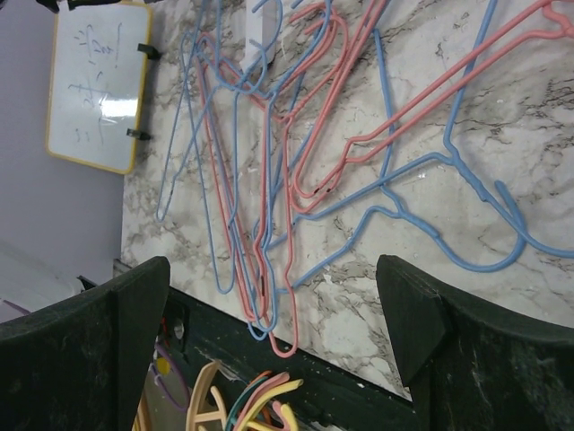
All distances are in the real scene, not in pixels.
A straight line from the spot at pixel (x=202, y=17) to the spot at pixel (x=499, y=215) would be 19 inches long.
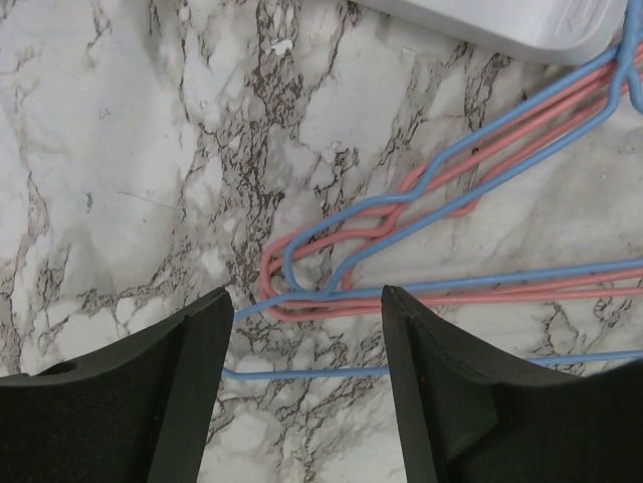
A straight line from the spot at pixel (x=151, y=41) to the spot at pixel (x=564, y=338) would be 10 inches long.
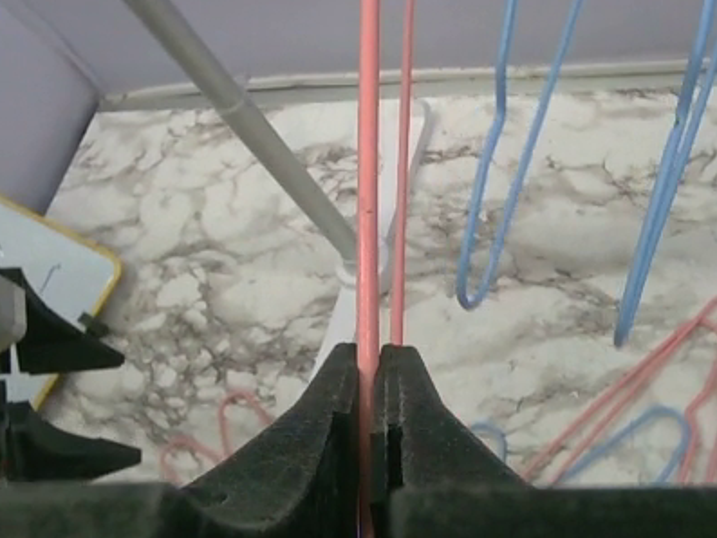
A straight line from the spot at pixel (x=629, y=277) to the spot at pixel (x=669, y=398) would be 4 inches long.
